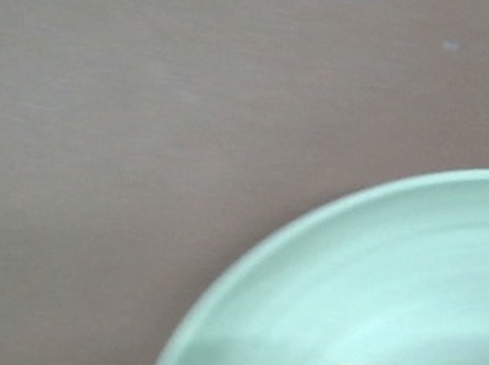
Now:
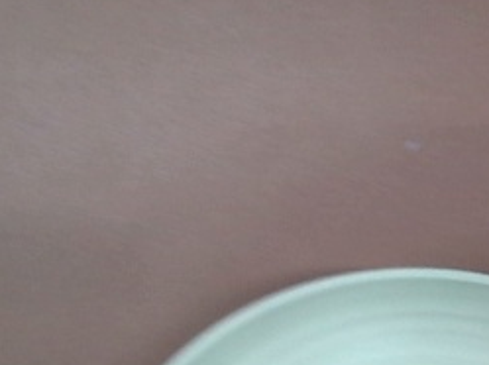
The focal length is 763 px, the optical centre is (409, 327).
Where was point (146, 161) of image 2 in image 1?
[166, 83]
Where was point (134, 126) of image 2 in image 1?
[151, 46]
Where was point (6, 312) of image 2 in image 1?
[30, 256]
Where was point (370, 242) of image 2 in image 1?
[410, 153]
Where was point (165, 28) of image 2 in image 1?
out of view
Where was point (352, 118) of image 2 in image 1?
[384, 21]
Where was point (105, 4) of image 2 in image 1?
out of view
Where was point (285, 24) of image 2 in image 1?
out of view
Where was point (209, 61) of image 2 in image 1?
out of view
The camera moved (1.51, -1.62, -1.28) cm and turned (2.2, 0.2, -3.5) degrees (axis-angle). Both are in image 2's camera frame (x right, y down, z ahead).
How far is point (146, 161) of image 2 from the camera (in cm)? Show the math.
In image 1: (166, 83)
Lens distortion: small
Corrected for the turn = (166, 83) rotated by (-2.2, -0.2, 3.5) degrees = (180, 100)
Shift in y = 100 - 161 = -61 px
Pixels from centre = 100 - 327 = -227 px
Depth = (focal length × move down - pixels from centre × move ahead) / shift = (763 × (-1.62) - (-227) × (-1.28)) / (-61) = (-1236.06 - 290.56) / (-61) = -1526.62 / (-61) = 25.0 cm
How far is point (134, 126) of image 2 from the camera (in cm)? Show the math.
In image 1: (151, 46)
Lens distortion: small
Corrected for the turn = (151, 46) rotated by (-2.2, -0.2, 3.5) degrees = (168, 63)
Shift in y = 63 - 126 = -63 px
Pixels from centre = 63 - 327 = -264 px
Depth = (focal length × move down - pixels from centre × move ahead) / shift = (763 × (-1.62) - (-264) × (-1.28)) / (-63) = (-1236.06 - 337.92) / (-63) = -1573.98 / (-63) = 25.0 cm
